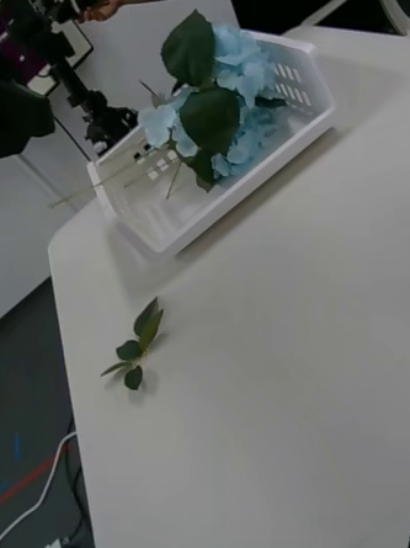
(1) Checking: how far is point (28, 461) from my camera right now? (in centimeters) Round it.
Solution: About 184 cm.
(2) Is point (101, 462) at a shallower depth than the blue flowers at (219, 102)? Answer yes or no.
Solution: Yes.
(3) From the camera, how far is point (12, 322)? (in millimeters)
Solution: About 2671 mm.
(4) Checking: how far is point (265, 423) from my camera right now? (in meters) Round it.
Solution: About 0.47 m.
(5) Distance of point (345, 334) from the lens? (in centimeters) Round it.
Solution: About 48 cm.
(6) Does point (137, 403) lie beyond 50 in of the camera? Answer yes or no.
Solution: No.
